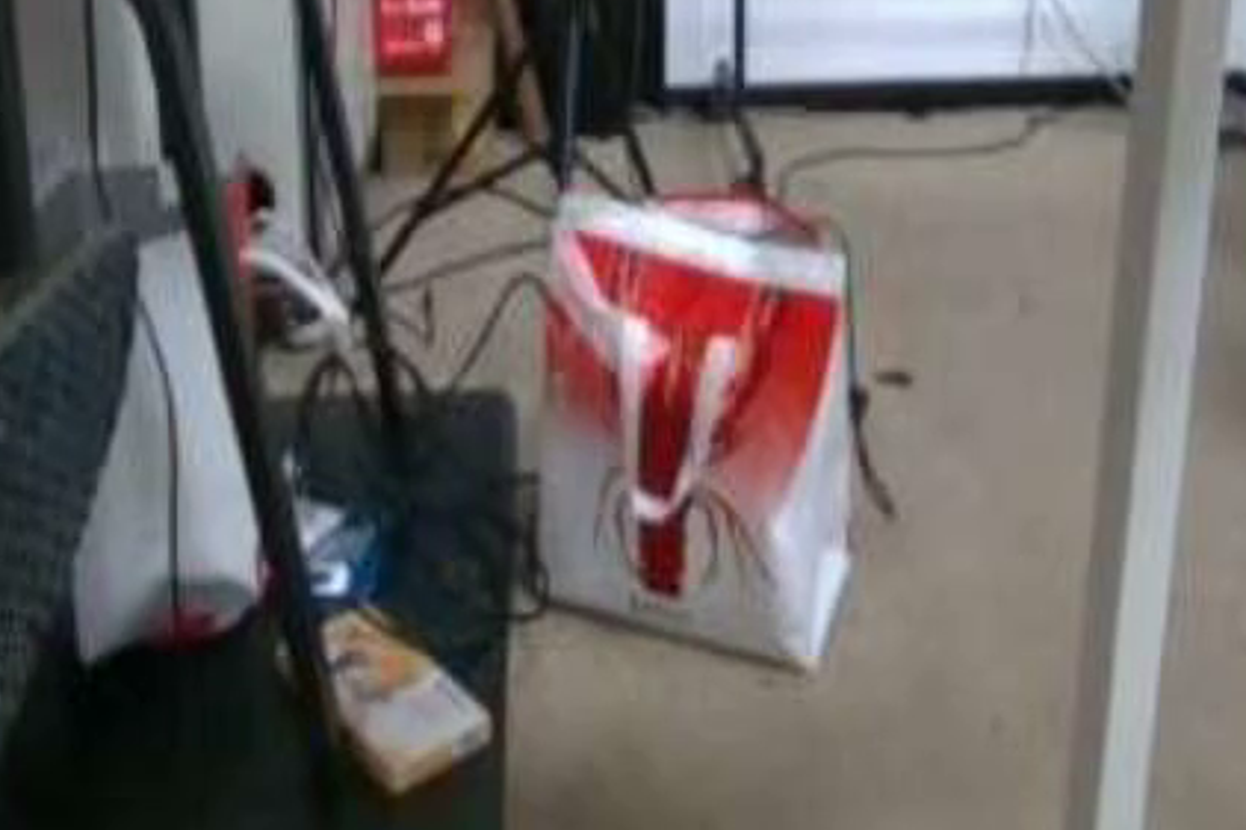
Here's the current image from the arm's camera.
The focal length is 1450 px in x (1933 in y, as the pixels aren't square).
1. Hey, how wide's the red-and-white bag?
0.3 metres
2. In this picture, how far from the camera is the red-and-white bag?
1.3 metres
